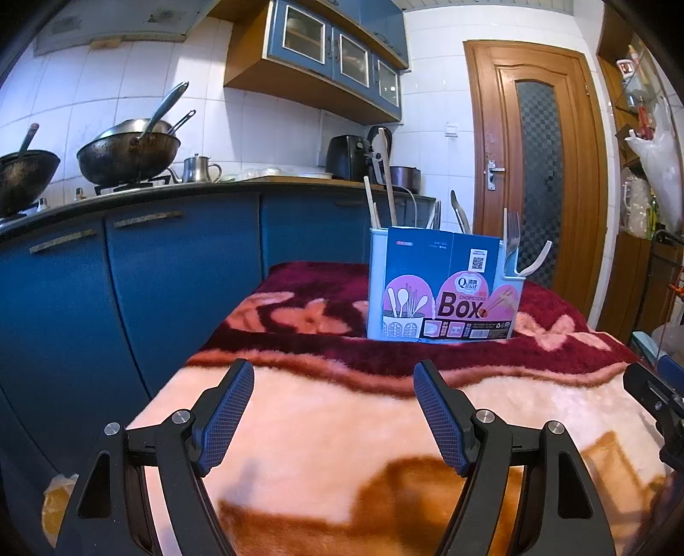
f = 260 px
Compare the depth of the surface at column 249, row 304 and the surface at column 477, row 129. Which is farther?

The surface at column 477, row 129.

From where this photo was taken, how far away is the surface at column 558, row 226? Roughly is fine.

42 inches.

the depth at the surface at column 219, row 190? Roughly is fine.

20 inches.

